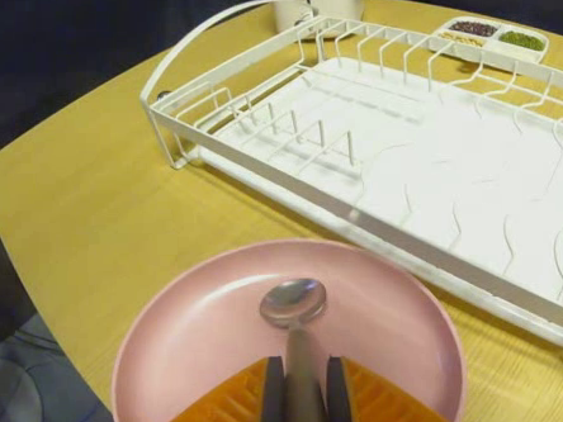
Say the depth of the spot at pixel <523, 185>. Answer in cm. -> ~28.7 cm
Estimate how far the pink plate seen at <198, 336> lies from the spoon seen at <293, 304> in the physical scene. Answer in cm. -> ~6.3 cm
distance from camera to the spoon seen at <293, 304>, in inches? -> ~9.3 in
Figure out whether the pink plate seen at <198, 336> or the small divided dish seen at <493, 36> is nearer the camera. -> the pink plate
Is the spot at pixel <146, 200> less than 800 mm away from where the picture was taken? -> yes
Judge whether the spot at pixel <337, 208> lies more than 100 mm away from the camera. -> yes
